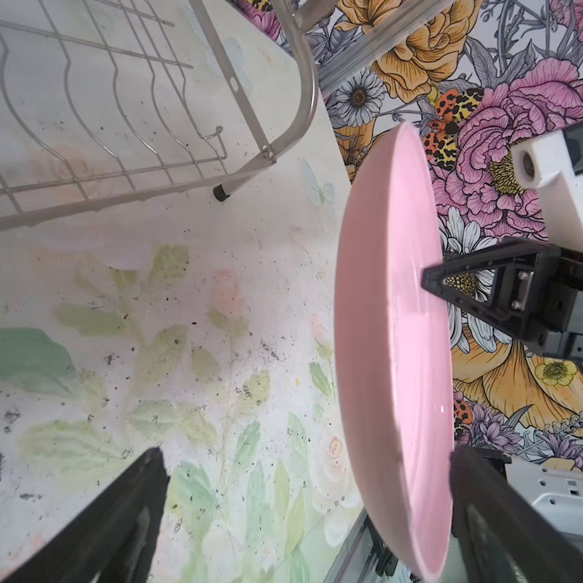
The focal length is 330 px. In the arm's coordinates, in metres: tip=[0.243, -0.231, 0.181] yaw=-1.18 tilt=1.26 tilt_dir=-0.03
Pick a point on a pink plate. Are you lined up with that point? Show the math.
Pink plate: pixel (390, 353)
Spot straight below the gripper: (60, 492)
Gap right in the image ~ 0.013 m
Gap up in the image ~ 0.031 m
Image right, in the arm's axes = (cos(yaw), sin(yaw)) = (cos(-1.18), sin(-1.18)) = (0.381, -0.925)
Image up, in the arm's axes = (-sin(yaw), cos(yaw)) = (0.925, 0.381)
Move = gap right * image right + gap up * image up = 0.013 * (0.381, -0.925) + 0.031 * (0.925, 0.381) = (0.034, 0.000) m
Target = tip + move = (0.243, -0.231) + (0.034, 0.000) = (0.277, -0.231) m
Length of the move = sqrt(0.034**2 + 0.000**2) = 0.034 m
Lined up (within 0.02 m)? 0.034 >= 0.02, so no
